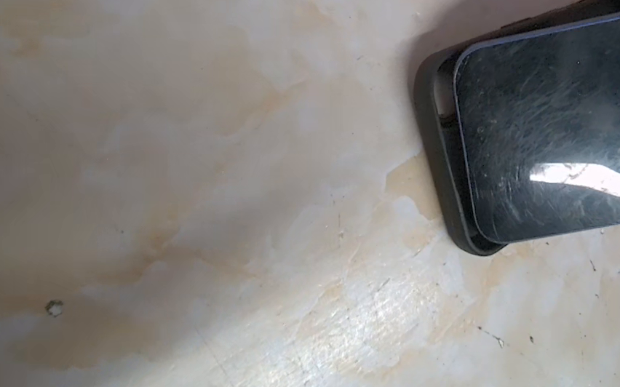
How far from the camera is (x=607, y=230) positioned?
0.221 meters

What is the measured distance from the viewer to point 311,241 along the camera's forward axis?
15.8 cm

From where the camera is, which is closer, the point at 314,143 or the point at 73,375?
the point at 73,375

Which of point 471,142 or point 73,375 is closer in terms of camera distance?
point 73,375

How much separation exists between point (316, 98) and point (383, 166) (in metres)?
0.032

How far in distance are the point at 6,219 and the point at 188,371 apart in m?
0.057

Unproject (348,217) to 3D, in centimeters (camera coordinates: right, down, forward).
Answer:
(1.4, 0.7, 16.3)

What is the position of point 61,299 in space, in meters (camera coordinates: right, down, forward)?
(-0.057, 0.023, 0.134)

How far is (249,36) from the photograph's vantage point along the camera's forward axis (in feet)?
0.482

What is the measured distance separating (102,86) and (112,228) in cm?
3.4

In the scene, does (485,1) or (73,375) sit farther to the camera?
(485,1)

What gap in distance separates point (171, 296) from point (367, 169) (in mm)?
68

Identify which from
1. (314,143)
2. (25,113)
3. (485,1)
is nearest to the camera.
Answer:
(25,113)

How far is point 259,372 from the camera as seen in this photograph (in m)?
0.154

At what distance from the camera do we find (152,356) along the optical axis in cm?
14.2

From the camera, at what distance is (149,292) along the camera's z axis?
0.463ft

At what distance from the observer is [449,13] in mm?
175

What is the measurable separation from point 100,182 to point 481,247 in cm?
12.5

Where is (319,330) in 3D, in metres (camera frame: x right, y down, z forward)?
(0.005, 0.040, 0.161)

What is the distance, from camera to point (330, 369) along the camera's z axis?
16.3cm

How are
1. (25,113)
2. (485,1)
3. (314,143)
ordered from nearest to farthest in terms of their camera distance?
(25,113)
(314,143)
(485,1)

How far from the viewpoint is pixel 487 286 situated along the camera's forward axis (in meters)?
0.189

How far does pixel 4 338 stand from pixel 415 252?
0.377ft
